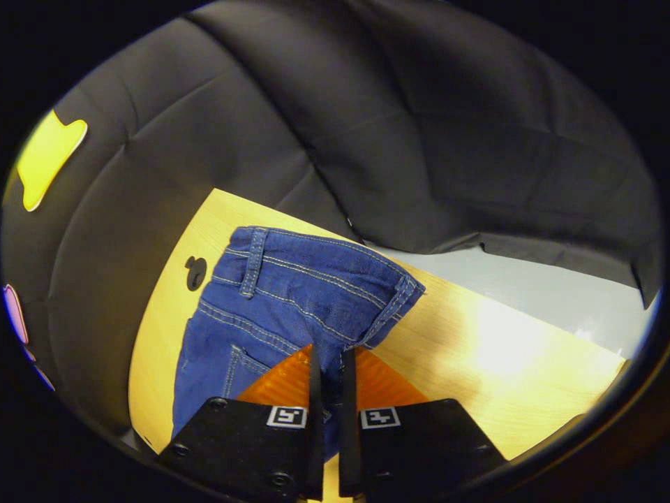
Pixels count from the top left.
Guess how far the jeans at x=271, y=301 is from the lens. Close to 16.6 cm.
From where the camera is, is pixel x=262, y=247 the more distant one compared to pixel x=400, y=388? Yes.
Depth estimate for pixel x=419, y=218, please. The depth is 59.7 cm.
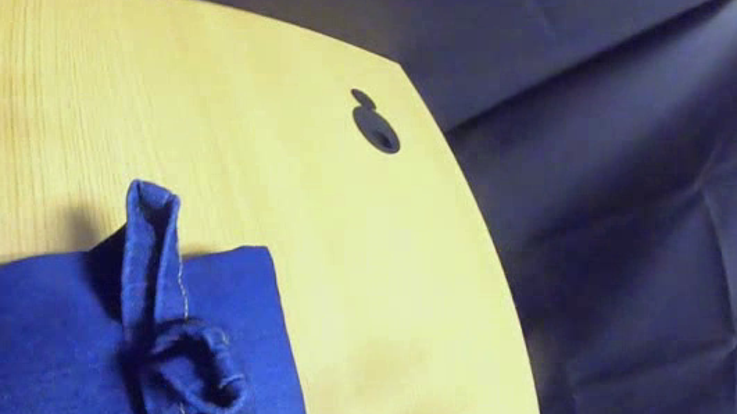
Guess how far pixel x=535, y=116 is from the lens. Close to 57.7 cm.
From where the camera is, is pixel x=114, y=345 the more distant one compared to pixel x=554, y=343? No.
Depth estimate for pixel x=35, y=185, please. The depth is 13.8 cm.
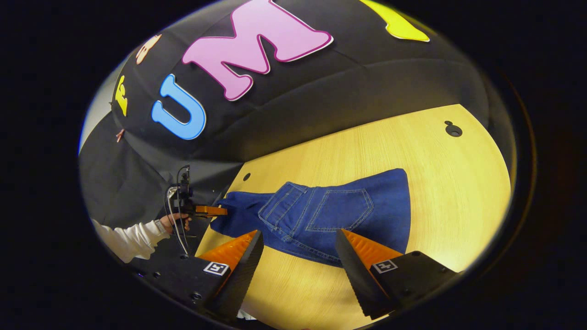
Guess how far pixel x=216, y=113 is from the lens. Close to 45.6 cm.
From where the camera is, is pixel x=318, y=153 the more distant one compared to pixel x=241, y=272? Yes.
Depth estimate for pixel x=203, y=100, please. The depth is 40.3 cm.
